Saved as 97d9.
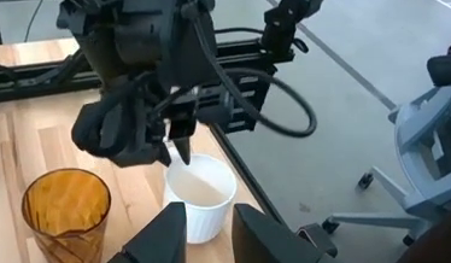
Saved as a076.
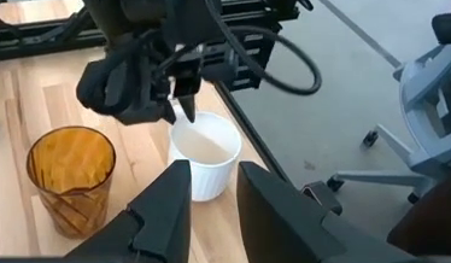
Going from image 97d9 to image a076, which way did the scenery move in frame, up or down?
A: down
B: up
B
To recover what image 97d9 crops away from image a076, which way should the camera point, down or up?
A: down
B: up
A
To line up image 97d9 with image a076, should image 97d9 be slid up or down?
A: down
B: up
B
